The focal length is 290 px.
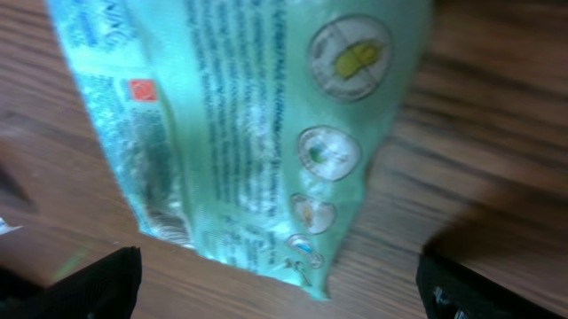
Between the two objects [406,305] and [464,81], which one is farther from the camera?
[406,305]

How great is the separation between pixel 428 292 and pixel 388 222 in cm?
2.4

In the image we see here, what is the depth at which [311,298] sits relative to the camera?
0.136m

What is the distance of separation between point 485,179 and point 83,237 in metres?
0.229

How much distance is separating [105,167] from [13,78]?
4.7cm

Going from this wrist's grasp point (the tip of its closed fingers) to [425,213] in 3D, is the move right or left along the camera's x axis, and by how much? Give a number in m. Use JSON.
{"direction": "right", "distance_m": 0.042}

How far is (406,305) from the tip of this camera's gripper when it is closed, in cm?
5.9

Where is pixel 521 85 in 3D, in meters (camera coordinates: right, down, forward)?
(0.048, -0.015, 0.057)

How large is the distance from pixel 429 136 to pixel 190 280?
0.161 meters

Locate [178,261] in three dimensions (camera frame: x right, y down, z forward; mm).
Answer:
(-59, 60, 165)

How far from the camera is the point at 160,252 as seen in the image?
16.6 cm

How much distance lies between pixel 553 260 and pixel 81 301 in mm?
123

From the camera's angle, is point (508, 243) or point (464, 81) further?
point (508, 243)

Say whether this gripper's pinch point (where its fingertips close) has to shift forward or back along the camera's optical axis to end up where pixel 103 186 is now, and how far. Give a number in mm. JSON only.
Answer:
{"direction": "forward", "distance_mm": 47}

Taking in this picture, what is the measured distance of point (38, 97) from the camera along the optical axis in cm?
11.5

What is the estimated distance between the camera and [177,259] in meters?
0.162

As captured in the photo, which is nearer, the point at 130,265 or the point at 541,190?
the point at 541,190

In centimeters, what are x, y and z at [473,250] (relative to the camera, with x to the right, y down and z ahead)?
(5.8, 2.8, 8.6)

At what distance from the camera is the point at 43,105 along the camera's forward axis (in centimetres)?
11.8

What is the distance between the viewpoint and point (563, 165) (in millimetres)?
63

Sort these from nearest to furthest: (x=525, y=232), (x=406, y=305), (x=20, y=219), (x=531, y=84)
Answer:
(x=531, y=84)
(x=525, y=232)
(x=406, y=305)
(x=20, y=219)

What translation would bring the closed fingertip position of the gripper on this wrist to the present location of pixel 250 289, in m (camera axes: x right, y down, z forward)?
(-0.016, 0.035, 0.059)

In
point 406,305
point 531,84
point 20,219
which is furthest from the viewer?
point 20,219

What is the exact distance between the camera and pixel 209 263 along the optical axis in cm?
15.2

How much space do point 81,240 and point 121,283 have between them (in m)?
0.150

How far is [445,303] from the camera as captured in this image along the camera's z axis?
0.081 metres

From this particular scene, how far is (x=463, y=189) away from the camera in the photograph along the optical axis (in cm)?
7.5
